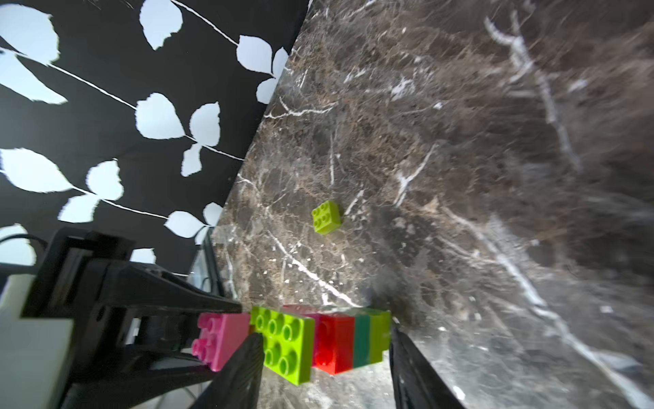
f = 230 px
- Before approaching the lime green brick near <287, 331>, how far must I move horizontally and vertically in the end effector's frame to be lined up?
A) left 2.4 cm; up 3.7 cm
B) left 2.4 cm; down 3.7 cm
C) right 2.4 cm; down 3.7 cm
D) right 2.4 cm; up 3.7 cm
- B) left 2.4 cm; down 3.7 cm
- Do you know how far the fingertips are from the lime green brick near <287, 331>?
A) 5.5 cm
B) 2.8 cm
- A) 5.5 cm
